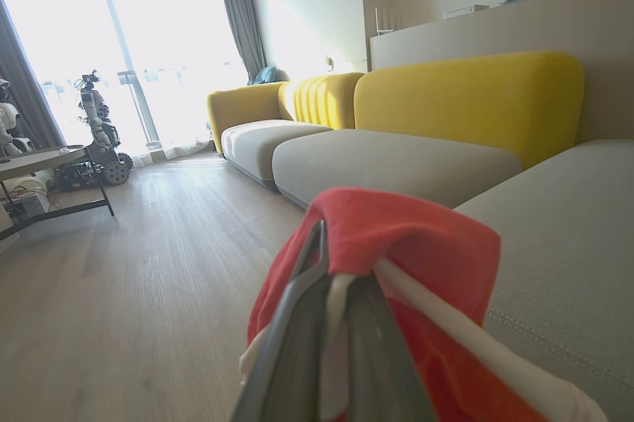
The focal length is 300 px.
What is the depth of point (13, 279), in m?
1.347
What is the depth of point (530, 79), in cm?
102.8
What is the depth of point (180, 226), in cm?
168.9
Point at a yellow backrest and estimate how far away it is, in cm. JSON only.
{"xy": [498, 101], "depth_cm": 112.7}
